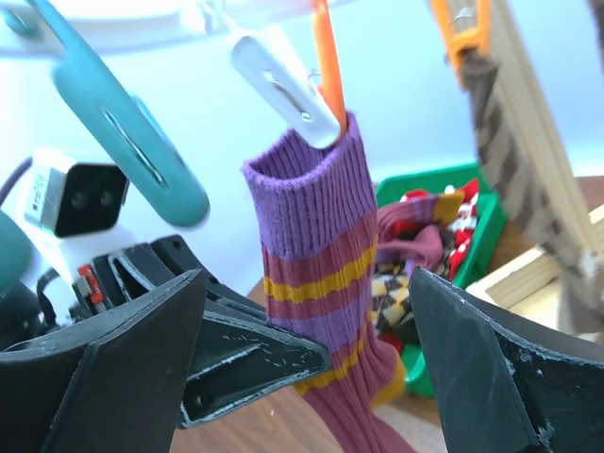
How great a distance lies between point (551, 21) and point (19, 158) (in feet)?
2.690

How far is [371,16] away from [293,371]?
609 mm

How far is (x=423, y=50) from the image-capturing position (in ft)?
1.937

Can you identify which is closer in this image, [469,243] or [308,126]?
[308,126]

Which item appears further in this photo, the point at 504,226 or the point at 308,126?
the point at 504,226

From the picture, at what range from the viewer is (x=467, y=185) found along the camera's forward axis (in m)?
0.518

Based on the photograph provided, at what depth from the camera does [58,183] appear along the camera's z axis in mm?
184

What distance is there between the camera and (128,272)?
0.189 meters

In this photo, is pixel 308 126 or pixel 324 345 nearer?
pixel 308 126

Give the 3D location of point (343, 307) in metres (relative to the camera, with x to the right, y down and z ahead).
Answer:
(0.017, 0.038, 0.189)

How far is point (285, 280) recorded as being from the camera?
0.181 meters

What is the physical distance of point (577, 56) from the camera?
1.501 feet

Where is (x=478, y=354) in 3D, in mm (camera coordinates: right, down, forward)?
(41, 30, 89)

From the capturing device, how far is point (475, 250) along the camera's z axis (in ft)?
1.481

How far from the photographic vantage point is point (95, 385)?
74mm

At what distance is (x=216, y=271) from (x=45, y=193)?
0.659 meters

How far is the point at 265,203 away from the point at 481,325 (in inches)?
4.05

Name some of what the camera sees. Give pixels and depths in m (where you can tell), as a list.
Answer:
- cuff (316, 209): 0.166 m
- orange clip (327, 66)
